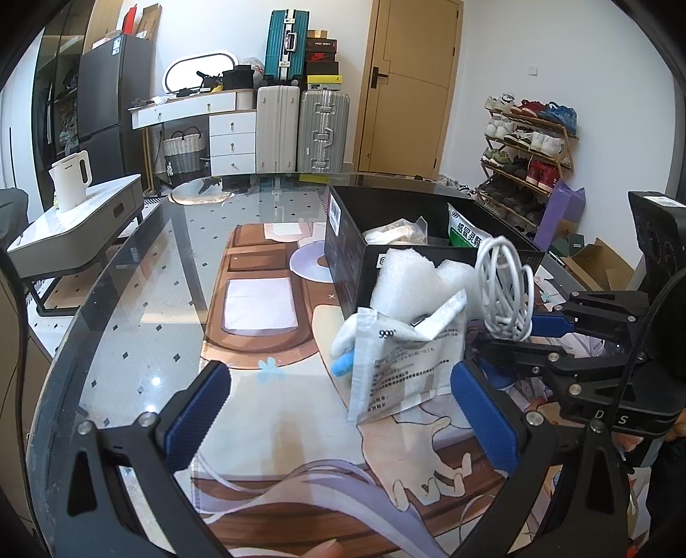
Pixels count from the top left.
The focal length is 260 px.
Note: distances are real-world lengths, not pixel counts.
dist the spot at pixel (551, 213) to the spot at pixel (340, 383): 152.5 cm
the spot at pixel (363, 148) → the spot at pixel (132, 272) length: 237.2 cm
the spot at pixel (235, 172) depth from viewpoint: 170.2 cm
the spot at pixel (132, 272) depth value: 22.3 cm
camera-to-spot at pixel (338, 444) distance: 12.3 cm
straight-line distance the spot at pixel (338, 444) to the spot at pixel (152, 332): 16.3 cm
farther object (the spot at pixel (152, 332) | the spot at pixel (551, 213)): The spot at pixel (551, 213)
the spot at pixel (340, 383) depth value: 15.4 cm
